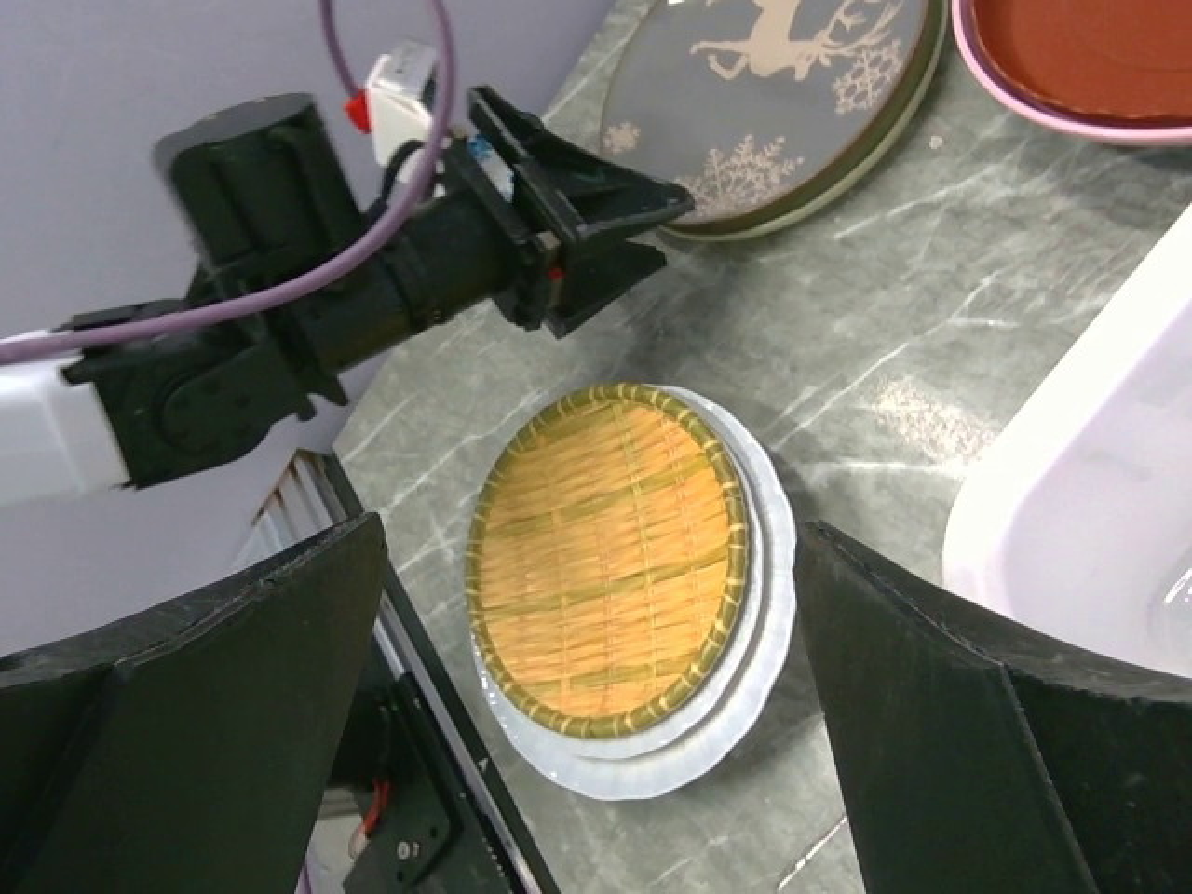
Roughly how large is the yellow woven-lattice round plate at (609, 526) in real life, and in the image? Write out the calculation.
Actual span ≈ 17.5 cm
Edges: (607, 386), (607, 736)
Span in the image = 736 - 386 = 350 px
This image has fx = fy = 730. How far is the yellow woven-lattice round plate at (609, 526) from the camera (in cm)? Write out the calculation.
Depth = focal length * actual span / span in the image = 730 * 17.5 / 350 = 36.5 cm
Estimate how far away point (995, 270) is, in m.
0.335
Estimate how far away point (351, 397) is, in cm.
67.3
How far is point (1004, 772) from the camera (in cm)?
6.8
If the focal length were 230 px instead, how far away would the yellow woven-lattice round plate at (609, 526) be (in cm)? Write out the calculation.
Depth = focal length * actual span / span in the image = 230 * 17.5 / 350 = 11.5 cm
